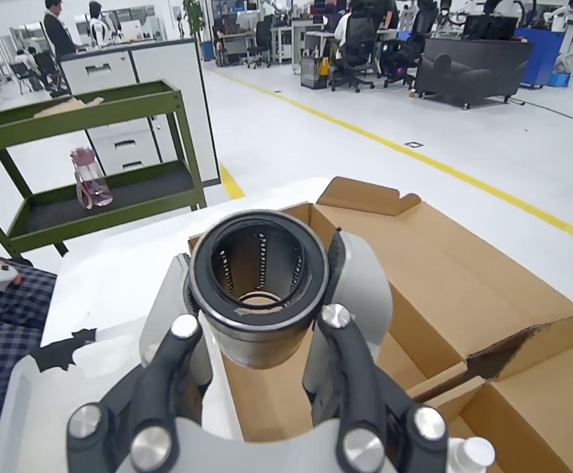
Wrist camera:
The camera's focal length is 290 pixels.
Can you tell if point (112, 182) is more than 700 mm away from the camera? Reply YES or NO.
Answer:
YES.
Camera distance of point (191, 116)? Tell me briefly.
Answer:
Close to 1745 mm.
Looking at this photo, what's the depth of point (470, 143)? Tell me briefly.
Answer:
Looks like 2389 mm.
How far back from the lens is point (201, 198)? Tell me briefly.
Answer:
Depth: 1014 mm.
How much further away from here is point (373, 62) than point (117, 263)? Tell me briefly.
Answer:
3482 mm more distance.
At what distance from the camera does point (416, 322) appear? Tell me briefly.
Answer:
307 mm.
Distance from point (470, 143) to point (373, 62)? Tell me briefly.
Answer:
About 2286 mm, straight-line.
